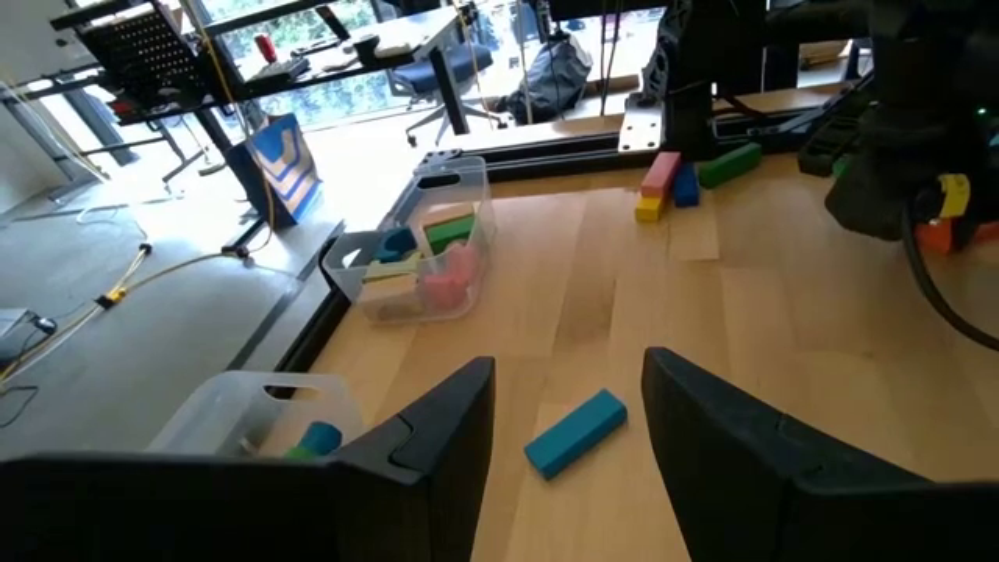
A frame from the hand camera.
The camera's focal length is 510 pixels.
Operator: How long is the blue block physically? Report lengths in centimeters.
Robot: 7.7 centimeters
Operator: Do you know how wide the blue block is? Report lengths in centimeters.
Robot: 2.7 centimeters
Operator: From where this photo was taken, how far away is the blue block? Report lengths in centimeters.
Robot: 35.2 centimeters
